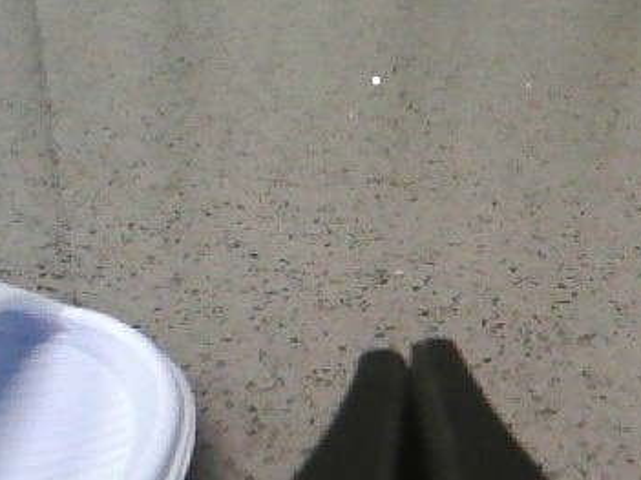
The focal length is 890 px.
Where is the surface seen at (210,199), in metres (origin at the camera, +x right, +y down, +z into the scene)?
(-0.039, -0.015, 0.324)

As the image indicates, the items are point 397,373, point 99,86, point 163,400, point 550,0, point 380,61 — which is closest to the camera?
point 397,373

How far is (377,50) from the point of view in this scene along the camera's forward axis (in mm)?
456

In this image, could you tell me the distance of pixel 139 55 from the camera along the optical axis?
0.447 metres

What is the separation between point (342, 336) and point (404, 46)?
0.243 metres

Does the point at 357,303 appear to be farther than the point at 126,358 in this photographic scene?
Yes

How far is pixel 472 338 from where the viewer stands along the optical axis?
254 mm

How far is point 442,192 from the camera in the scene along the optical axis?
326 mm

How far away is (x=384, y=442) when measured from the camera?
0.089 meters

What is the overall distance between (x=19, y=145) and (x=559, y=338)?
0.224m

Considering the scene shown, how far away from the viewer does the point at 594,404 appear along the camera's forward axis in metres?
0.229

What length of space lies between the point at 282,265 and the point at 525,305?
7.7cm

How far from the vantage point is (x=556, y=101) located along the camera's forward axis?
398mm

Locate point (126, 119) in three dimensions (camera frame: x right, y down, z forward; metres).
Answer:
(-0.080, -0.051, 0.382)

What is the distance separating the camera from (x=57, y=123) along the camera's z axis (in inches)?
14.97

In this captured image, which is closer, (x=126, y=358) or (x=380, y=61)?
(x=126, y=358)

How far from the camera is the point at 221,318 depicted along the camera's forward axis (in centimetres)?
26.4

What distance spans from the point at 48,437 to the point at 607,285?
6.53 inches

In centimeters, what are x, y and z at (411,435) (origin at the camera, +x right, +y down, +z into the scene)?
(0.9, 2.0, 9.2)

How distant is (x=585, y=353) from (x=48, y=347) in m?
0.140

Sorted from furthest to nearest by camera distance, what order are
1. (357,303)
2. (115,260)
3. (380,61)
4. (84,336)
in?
(380,61) → (115,260) → (357,303) → (84,336)

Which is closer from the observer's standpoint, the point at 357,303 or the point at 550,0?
the point at 357,303

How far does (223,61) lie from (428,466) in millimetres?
375
